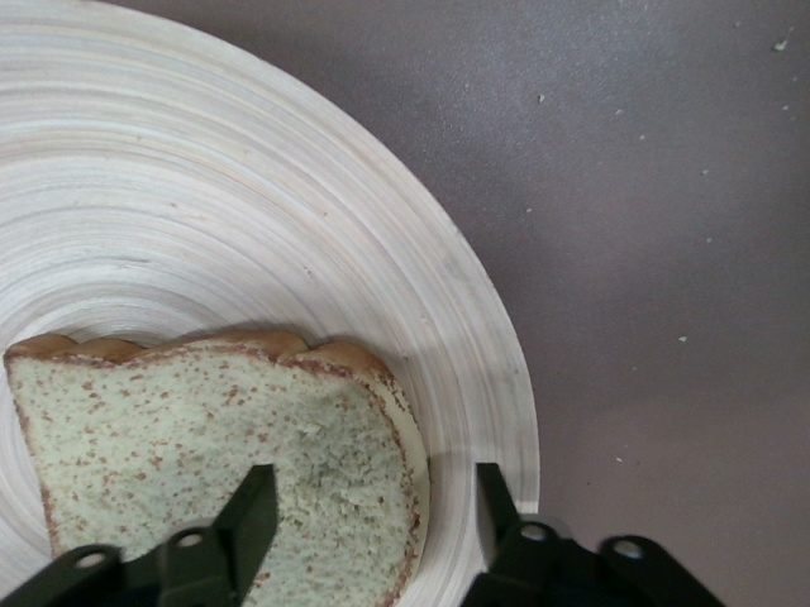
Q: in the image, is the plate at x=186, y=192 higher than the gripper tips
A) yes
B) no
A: A
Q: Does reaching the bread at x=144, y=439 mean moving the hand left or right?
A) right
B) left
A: B
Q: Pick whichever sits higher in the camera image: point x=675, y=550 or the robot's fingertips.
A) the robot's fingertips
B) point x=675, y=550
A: A
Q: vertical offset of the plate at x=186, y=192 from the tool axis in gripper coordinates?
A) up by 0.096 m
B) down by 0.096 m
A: A
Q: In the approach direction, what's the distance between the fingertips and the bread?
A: 0.007 m
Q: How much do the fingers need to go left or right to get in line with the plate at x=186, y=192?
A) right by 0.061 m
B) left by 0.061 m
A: B
